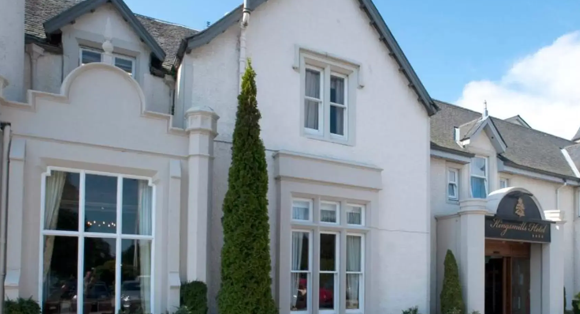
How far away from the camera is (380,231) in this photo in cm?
1604

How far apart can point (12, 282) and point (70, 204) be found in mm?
1741

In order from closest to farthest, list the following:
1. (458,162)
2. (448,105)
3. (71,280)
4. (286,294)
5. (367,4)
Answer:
(71,280) → (286,294) → (367,4) → (458,162) → (448,105)

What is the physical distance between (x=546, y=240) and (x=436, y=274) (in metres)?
4.51

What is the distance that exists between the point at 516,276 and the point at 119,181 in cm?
1575

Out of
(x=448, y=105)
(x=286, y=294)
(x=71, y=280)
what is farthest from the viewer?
(x=448, y=105)

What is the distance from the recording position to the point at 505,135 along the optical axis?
2488 centimetres

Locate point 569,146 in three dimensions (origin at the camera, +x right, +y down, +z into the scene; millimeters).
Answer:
(12903, -490, 27628)

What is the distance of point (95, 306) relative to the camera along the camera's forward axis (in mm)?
11247

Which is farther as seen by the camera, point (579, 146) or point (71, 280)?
point (579, 146)

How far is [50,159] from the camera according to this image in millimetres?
11018

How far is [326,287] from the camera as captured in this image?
49.4 feet

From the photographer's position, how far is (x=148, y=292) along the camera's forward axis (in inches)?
461

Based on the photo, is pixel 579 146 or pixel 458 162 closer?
pixel 458 162

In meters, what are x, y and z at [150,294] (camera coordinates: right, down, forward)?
(-2.67, 2.64, 11.64)

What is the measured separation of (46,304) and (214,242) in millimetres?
3589

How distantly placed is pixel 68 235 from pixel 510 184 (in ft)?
54.1

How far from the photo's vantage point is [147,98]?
45.8 feet

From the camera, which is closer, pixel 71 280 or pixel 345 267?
pixel 71 280

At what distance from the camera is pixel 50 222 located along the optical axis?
10994 mm

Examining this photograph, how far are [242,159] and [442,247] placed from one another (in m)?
8.70

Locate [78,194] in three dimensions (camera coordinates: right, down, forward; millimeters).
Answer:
(-3894, 701, 11328)

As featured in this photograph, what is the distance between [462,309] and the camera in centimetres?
1658
